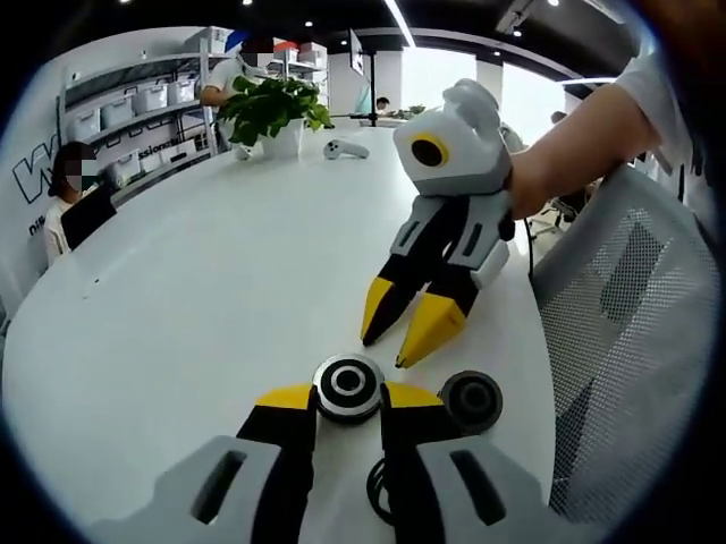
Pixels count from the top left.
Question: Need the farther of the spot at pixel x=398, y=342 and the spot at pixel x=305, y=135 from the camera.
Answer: spot at pixel x=305, y=135

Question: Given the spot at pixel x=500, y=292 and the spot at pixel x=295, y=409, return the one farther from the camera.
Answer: spot at pixel x=500, y=292

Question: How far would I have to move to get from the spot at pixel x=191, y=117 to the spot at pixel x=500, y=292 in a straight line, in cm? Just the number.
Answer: 315.9

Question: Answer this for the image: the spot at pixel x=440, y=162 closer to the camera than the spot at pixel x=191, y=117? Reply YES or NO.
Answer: YES

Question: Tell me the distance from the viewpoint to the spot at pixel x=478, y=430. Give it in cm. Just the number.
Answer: 10.3

